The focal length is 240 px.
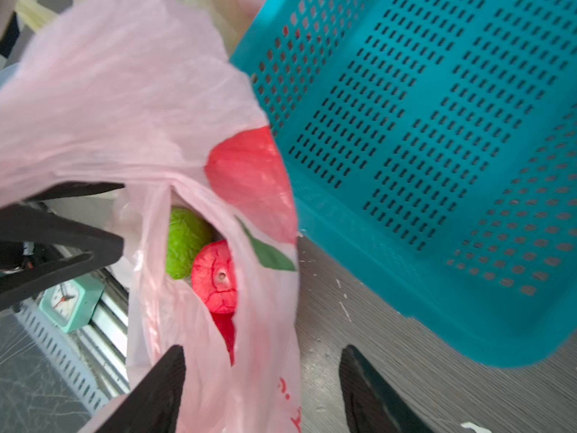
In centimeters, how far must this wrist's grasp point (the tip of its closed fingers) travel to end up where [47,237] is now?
11.1

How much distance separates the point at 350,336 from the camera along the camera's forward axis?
0.255m

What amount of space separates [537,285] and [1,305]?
11.81 inches

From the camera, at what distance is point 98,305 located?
31.8cm

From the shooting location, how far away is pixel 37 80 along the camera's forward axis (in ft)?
0.216

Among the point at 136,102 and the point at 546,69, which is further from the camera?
the point at 546,69

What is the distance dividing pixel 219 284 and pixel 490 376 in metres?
0.255

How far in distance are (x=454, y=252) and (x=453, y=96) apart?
135mm

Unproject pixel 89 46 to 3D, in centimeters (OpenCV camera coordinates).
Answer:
(-6.2, -4.9, 7.1)

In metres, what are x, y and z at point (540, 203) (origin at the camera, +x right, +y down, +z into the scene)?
(0.186, -0.009, 0.195)

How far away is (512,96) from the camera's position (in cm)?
23.3

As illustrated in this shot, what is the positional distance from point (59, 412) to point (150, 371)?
43.0 centimetres

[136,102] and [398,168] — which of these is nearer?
[136,102]

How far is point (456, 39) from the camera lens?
24.2 centimetres

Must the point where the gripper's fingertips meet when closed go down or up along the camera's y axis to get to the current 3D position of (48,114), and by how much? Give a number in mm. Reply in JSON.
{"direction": "up", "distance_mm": 79}

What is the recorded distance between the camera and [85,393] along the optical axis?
31.3 centimetres

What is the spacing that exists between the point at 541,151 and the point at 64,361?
0.597m

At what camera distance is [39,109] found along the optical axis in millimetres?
64

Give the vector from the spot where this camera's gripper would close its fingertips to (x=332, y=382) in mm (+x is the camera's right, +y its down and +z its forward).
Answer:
(51, 109, 159)

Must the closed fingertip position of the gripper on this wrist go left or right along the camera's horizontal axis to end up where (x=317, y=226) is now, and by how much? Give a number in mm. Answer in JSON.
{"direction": "right", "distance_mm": 25}

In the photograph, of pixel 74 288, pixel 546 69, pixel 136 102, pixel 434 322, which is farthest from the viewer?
pixel 74 288

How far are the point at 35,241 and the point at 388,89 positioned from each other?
289 mm

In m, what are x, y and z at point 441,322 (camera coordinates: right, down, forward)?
(0.086, 0.056, 0.145)

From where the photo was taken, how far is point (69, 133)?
0.067m

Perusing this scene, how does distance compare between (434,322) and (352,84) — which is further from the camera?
(352,84)

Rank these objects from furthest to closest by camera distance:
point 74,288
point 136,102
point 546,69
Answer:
point 74,288, point 546,69, point 136,102

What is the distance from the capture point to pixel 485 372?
23.1cm
